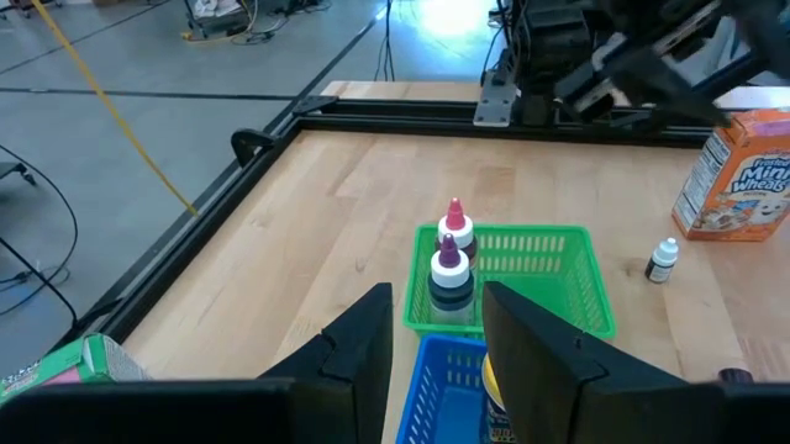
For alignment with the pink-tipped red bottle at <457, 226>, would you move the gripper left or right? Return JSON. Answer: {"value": "right"}
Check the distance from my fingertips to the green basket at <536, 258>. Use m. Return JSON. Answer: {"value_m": 0.286}
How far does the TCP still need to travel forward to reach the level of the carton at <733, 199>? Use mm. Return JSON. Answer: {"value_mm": 247}
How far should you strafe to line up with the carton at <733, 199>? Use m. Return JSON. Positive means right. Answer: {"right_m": 0.291}
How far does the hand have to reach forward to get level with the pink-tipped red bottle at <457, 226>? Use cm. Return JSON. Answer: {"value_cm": 18.2}
